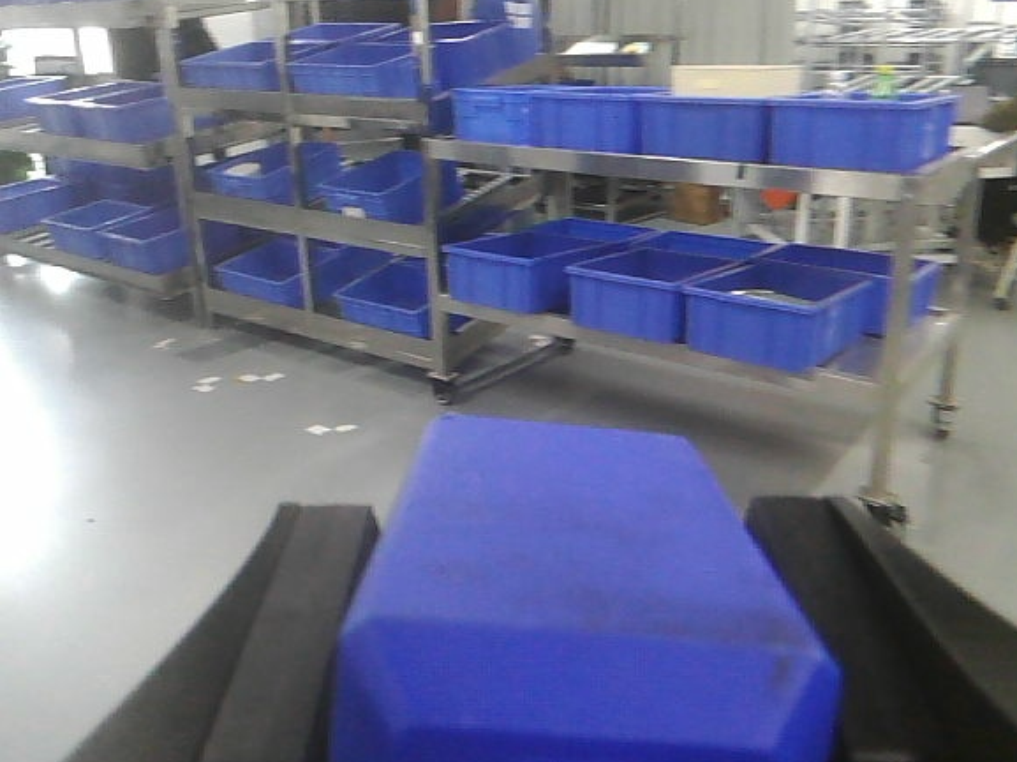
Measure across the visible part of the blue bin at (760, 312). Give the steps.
Physical size ≈ 45.4 cm
Edges: (687, 302), (862, 328)
Size in the image = √((862 − 687)² + (328 − 302)²) = 177 px
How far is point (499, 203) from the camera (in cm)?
296.9
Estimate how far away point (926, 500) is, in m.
2.183
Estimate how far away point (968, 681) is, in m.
0.074
